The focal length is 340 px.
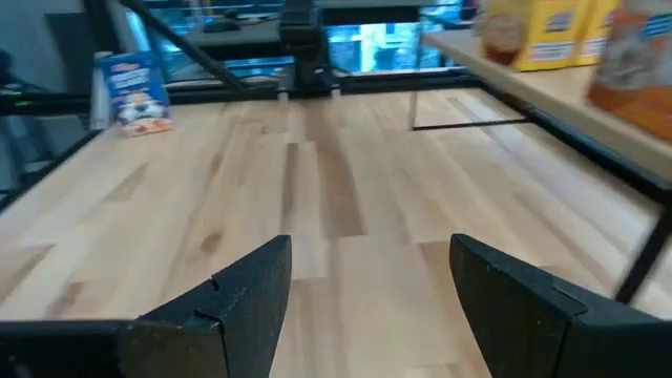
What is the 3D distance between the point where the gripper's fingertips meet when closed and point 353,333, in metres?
0.16

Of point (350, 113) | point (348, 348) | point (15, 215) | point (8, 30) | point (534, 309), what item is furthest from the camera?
point (8, 30)

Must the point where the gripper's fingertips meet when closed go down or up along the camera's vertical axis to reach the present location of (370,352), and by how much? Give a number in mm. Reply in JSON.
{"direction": "down", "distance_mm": 94}

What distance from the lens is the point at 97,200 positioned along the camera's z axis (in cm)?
40.3

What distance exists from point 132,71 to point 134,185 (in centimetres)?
20.4

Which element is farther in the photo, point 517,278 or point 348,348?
point 348,348

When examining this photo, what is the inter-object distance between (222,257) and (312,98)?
470 mm

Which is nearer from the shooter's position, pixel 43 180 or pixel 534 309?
pixel 534 309

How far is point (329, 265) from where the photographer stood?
0.30m

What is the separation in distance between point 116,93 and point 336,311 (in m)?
0.50

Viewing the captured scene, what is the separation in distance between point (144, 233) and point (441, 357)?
30.3 cm

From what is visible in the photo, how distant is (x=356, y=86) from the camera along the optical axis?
28.51 inches

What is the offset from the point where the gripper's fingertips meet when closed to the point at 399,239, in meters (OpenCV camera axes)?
(0.045, 0.031, 0.222)

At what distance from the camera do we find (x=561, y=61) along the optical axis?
0.913 ft

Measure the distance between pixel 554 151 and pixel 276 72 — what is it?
586mm

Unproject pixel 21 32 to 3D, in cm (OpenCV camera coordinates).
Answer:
(-206.0, -100.8, 217.2)

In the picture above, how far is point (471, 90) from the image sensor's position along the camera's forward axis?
72.3 cm

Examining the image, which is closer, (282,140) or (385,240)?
(385,240)

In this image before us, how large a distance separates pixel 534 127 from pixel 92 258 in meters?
0.62

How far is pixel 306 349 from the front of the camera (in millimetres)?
237

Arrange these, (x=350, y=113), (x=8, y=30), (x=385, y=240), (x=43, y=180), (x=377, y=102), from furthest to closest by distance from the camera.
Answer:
(x=8, y=30), (x=377, y=102), (x=350, y=113), (x=43, y=180), (x=385, y=240)

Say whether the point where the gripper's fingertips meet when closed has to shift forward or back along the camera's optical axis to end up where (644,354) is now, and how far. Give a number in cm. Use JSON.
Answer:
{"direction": "back", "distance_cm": 6.5}

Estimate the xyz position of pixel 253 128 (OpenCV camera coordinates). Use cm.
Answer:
(-14.9, -10.2, 57.5)

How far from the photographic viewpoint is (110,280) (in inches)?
11.61

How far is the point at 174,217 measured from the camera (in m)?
0.37

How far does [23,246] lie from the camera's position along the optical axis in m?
0.34

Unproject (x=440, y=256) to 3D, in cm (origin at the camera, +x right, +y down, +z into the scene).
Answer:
(9.0, 6.2, 31.0)
